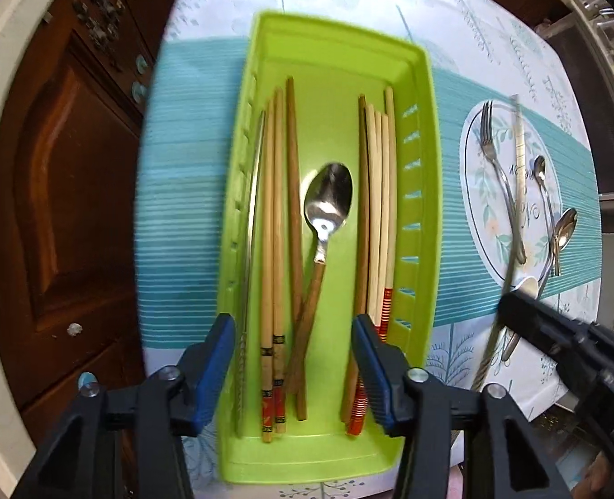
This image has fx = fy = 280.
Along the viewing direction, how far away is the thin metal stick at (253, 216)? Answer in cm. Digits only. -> 15.2
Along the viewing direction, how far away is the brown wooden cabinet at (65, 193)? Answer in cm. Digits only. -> 20.4
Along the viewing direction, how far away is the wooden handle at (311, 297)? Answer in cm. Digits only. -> 15.3
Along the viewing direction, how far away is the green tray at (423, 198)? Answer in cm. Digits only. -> 14.1
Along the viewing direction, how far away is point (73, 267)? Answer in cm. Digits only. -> 22.3
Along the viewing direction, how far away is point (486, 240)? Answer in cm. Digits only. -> 19.5
